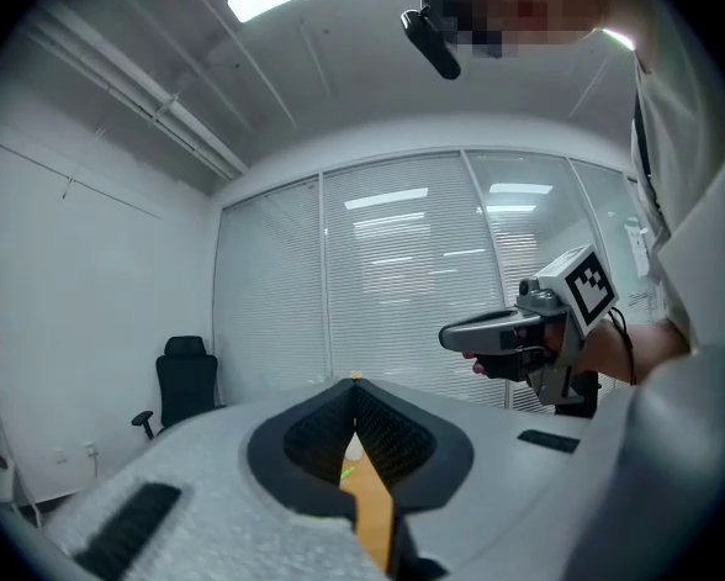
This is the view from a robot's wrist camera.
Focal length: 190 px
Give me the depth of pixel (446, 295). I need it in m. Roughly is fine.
roughly 1.1 metres

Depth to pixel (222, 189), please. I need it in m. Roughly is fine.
roughly 1.6 metres

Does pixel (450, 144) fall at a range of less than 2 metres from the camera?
yes

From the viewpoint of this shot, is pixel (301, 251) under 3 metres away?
yes

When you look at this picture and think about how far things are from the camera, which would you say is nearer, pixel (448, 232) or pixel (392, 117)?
pixel (448, 232)

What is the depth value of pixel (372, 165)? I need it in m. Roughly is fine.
roughly 1.3 metres

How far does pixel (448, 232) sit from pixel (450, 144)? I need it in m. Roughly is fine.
roughly 0.8 metres

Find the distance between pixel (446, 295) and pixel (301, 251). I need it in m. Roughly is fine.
roughly 1.0 metres

